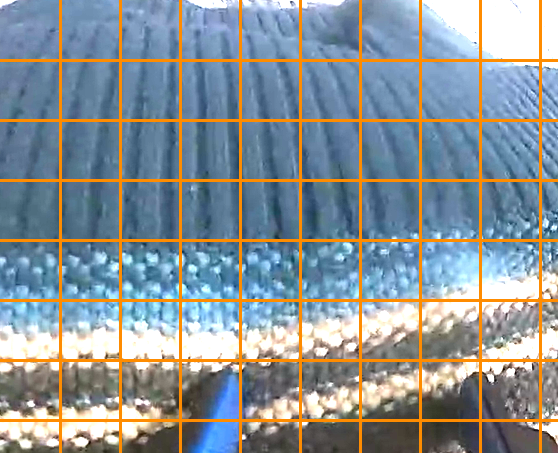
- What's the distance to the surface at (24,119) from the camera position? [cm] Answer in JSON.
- {"result_cm": 12.6}
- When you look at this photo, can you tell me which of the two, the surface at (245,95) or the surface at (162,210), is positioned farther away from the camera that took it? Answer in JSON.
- {"result": "surface at (245,95)"}
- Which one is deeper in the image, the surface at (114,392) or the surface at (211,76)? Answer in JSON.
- {"result": "surface at (211,76)"}
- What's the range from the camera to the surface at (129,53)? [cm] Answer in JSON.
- {"result_cm": 14.7}
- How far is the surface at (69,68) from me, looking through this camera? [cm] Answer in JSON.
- {"result_cm": 13.8}
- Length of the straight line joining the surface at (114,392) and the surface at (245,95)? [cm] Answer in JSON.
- {"result_cm": 8.6}
